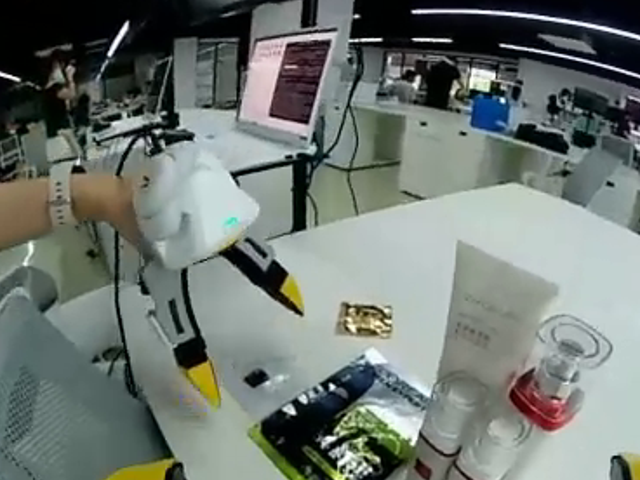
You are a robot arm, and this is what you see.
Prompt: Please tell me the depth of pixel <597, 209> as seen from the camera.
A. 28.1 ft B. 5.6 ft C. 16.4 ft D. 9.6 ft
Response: B. 5.6 ft

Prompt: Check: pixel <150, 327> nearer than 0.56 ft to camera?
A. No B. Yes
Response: A. No

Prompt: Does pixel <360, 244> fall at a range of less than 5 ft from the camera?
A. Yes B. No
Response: A. Yes

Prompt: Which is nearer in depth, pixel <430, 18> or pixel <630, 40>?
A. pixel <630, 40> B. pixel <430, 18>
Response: A. pixel <630, 40>

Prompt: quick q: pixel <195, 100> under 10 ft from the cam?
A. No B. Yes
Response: A. No

